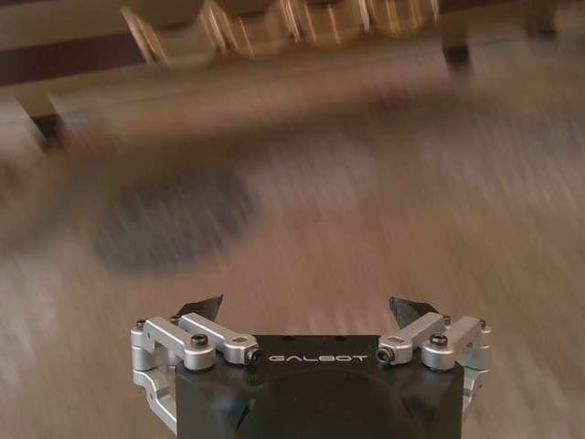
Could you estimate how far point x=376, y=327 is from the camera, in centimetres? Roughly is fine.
47 cm

